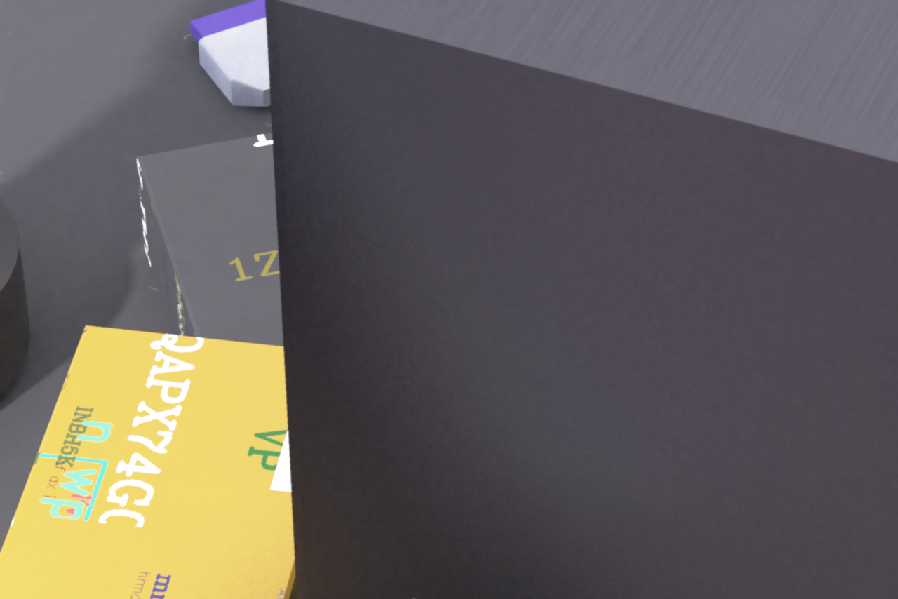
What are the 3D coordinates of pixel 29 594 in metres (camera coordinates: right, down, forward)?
(-0.075, 0.053, 0.572)

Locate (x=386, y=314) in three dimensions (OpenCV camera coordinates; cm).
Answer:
(-1.0, 0.2, 49.0)

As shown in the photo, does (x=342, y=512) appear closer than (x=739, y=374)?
No

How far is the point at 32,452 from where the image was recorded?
2.326 feet

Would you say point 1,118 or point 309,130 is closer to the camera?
point 309,130

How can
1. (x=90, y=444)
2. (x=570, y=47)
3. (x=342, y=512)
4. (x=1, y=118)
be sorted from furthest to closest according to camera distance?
1. (x=1, y=118)
2. (x=90, y=444)
3. (x=342, y=512)
4. (x=570, y=47)

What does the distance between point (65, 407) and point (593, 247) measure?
17.5 cm

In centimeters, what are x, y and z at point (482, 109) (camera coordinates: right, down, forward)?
(0.5, -2.7, 45.6)

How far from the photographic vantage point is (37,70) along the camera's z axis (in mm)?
814

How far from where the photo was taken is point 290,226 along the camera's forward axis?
48.7 cm

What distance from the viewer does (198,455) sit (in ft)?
1.963

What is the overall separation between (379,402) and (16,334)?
0.231 meters

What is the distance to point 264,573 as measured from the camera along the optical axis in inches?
22.65

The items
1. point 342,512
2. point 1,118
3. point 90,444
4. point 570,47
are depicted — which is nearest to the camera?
point 570,47

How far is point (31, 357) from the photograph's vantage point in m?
0.733

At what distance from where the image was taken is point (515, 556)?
0.512m

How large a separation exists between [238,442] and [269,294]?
0.106 m

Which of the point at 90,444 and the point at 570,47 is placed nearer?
the point at 570,47

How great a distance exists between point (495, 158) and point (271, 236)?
0.262m

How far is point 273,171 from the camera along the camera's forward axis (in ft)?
2.415

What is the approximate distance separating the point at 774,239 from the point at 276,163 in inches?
3.20

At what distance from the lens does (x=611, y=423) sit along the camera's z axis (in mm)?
484

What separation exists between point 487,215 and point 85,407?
16.2cm
